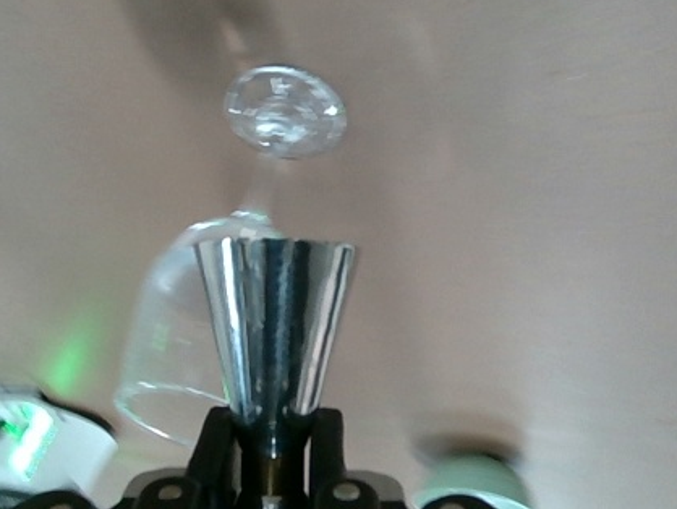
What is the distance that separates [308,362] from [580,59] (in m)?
0.250

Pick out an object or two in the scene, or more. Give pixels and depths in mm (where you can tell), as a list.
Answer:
- jigger [272,320]: 139 mm
- glass [180,341]

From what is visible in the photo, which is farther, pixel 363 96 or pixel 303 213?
pixel 303 213

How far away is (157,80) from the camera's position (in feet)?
1.209

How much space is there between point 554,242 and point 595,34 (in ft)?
0.527

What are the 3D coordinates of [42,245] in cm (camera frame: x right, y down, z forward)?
(-25.6, -0.8, 53.2)

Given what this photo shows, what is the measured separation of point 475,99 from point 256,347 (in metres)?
0.251

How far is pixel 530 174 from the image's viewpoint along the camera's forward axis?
386mm

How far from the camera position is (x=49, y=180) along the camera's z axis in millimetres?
459

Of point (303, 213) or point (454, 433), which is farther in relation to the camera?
point (454, 433)

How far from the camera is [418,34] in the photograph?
12.62 inches

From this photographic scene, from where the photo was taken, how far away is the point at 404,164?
1.295 feet

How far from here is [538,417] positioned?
0.642 m

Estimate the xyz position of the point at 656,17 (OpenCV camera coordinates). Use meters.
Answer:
(0.149, -0.111, 0.295)

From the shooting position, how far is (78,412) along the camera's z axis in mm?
845

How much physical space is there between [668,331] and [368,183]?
269mm

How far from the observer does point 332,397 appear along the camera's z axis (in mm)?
681

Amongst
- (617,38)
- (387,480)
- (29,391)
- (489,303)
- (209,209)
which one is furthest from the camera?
(29,391)
